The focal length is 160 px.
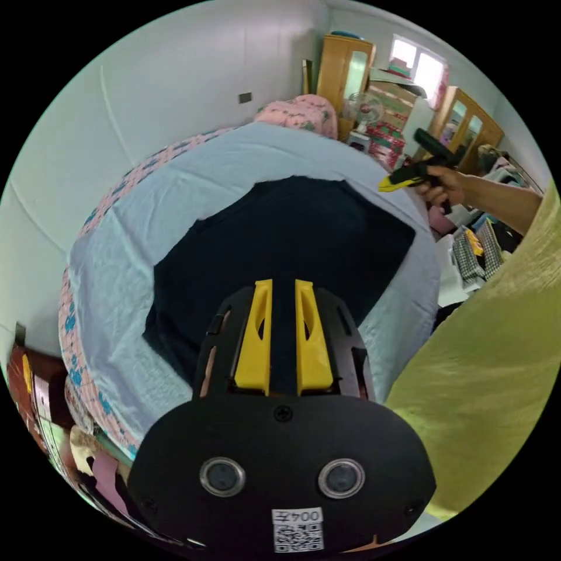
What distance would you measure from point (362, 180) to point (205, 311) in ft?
1.826

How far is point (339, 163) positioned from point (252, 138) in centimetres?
39.0

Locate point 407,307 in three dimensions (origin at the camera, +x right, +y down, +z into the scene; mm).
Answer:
(250, 42, 274)

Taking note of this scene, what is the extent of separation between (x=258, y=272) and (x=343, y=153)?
61.4cm

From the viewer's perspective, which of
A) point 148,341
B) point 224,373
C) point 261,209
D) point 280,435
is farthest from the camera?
point 261,209

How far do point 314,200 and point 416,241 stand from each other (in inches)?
11.48

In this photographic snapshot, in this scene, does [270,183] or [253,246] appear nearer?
[253,246]

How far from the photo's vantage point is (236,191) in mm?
379

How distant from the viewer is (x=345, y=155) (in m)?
0.493

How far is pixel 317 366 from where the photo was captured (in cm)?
6.8

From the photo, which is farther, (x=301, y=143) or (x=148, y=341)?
(x=301, y=143)

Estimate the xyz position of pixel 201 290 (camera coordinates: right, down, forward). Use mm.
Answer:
(-130, 6, 251)

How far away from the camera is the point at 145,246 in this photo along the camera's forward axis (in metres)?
0.311

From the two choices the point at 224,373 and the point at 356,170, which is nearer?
the point at 224,373

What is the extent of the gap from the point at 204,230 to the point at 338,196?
315 mm

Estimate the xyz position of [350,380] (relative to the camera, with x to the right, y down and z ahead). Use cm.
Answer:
(2.9, 4.0, 6.1)

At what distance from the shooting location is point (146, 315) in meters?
0.250

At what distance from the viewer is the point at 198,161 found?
18.10 inches

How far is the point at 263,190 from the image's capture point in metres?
0.366

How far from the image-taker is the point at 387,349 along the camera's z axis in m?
0.244

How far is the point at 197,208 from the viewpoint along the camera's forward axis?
1.172 feet

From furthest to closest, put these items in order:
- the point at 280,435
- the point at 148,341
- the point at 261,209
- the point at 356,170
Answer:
the point at 356,170 > the point at 261,209 > the point at 148,341 > the point at 280,435

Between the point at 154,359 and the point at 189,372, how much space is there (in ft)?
0.313
